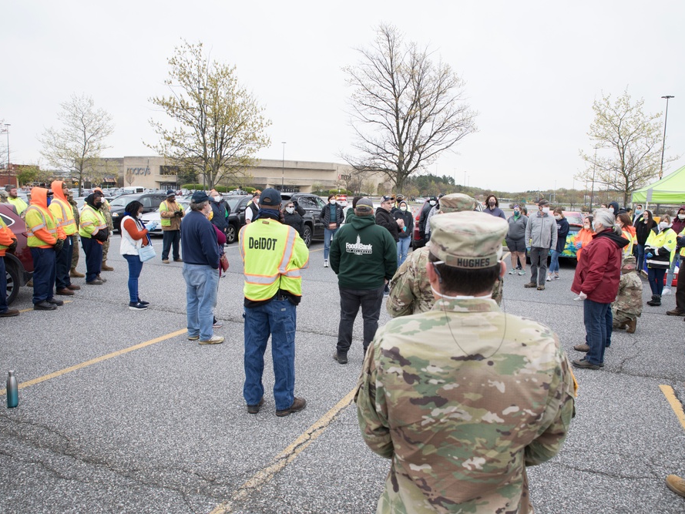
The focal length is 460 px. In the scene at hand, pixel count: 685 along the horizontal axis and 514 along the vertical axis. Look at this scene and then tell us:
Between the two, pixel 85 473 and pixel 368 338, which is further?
pixel 368 338

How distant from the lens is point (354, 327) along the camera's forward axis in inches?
270

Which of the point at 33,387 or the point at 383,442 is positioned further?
the point at 33,387

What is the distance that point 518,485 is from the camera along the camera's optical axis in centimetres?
156

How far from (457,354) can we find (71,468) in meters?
3.17

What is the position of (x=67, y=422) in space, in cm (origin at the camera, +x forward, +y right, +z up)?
(390, -232, -140)

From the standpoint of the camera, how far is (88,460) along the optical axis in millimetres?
3365

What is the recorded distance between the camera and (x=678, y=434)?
380 cm

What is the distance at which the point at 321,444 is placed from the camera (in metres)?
3.61

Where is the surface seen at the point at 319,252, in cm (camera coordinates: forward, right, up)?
(1503, -75, 15)

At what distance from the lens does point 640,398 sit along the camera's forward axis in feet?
14.8

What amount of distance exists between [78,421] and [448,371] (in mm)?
3744

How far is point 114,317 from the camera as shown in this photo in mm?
7167

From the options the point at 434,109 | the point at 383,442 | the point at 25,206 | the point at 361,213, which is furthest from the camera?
the point at 434,109

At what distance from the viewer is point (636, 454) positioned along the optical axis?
3.49 m

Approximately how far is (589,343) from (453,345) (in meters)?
4.66

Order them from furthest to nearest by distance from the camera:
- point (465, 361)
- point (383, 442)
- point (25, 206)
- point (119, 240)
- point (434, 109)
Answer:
1. point (434, 109)
2. point (119, 240)
3. point (25, 206)
4. point (383, 442)
5. point (465, 361)

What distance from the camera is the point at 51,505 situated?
2887 mm

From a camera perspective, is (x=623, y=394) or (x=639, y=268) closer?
(x=623, y=394)

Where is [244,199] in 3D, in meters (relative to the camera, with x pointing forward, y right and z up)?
(17.21, -3.66, 2.14)

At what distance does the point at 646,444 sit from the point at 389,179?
25.4 meters

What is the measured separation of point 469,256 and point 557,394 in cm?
55

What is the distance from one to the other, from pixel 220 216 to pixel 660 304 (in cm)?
987
